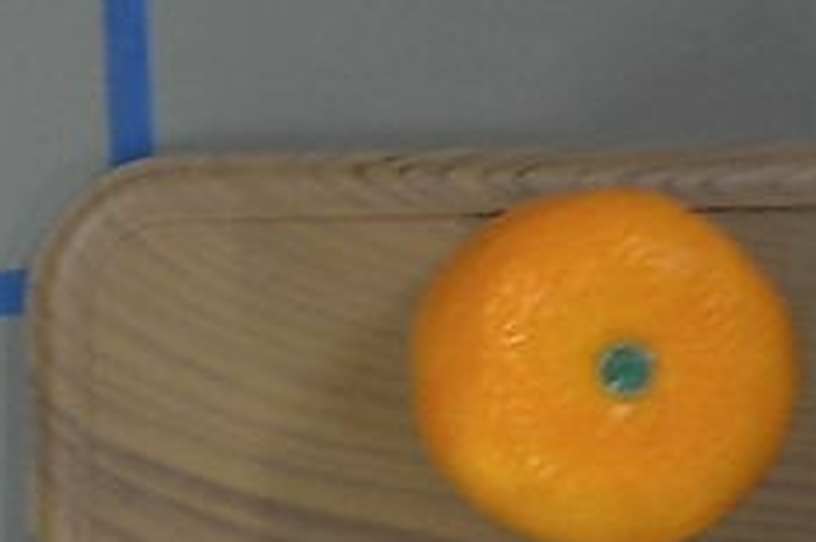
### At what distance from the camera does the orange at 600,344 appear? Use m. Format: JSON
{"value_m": 0.295}

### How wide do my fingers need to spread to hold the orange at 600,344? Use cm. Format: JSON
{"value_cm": 6.8}

